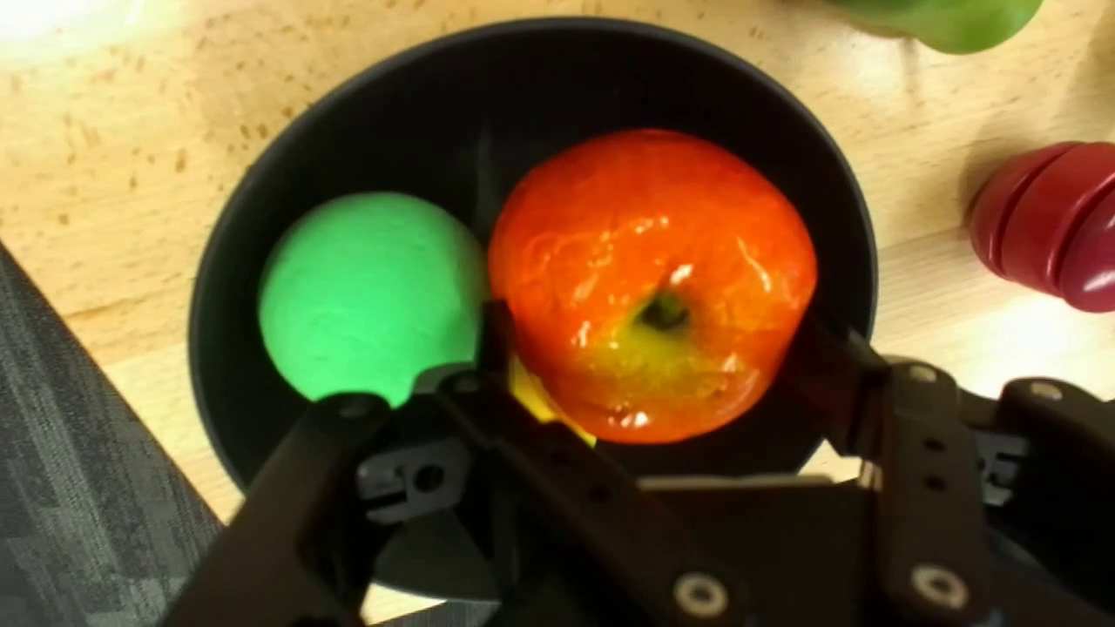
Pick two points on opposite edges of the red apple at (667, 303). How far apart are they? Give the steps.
Real span ≈ 7.4 cm
Opposite edges: (587, 141), (727, 423)
Span in the image = √((727 - 587)² + (423 - 141)²) = 315 px
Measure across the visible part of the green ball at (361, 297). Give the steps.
Real span ≈ 5.2 cm
Opposite edges: (259, 291), (479, 304)
Span in the image = √((479 - 259)² + (304 - 291)²) = 220 px
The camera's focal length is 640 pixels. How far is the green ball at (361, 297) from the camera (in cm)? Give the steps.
Depth = focal length × real span / span in the image = 640 × 5.2 / 220 = 15.1 cm
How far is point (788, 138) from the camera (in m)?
0.153
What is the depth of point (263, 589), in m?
0.075
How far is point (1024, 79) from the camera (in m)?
0.206
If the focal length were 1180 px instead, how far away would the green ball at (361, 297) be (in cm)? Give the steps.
Depth = focal length × real span / span in the image = 1180 × 5.2 / 220 = 27.9 cm
